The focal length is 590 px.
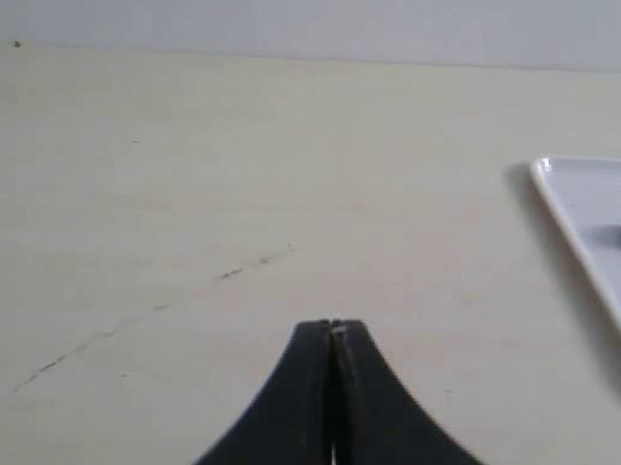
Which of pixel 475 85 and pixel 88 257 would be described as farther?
pixel 475 85

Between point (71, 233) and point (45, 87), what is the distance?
233mm

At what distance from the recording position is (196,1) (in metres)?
0.62

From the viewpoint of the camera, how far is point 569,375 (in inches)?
13.27

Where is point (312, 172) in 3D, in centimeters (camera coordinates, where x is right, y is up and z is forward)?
(0.1, 5.0, 48.4)

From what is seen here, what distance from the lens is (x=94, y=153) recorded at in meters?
0.48

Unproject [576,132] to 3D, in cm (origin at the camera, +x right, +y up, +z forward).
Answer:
(26.0, 9.8, 57.5)

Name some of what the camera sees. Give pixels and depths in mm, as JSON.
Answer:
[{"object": "tray", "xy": [592, 202], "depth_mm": 475}]

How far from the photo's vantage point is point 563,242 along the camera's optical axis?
1.422ft

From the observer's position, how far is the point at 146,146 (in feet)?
1.62

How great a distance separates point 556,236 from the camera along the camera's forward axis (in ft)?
1.44

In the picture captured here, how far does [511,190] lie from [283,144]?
196mm

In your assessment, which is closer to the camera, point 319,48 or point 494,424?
point 494,424

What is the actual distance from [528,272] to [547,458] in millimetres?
141

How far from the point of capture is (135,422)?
0.29m

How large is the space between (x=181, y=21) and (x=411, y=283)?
0.41 metres

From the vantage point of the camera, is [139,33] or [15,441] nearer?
[15,441]

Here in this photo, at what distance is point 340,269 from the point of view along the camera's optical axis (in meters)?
0.39
